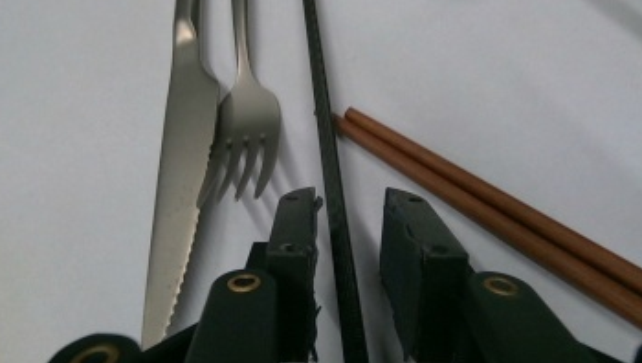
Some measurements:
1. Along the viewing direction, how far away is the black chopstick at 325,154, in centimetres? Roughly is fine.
13 cm
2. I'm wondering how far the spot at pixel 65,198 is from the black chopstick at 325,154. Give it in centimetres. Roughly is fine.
9 cm
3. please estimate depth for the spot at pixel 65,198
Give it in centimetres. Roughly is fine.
13 cm
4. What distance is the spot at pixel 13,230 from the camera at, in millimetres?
131 mm
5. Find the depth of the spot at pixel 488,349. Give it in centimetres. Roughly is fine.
6 cm
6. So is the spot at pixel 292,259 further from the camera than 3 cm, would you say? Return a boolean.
true
